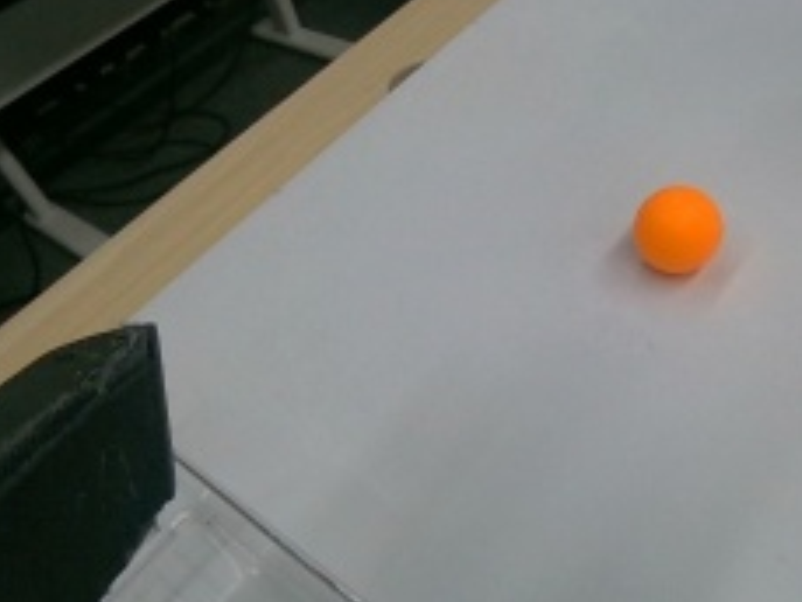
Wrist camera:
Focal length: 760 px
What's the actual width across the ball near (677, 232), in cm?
4.0 centimetres

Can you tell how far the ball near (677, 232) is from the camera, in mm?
339 millimetres

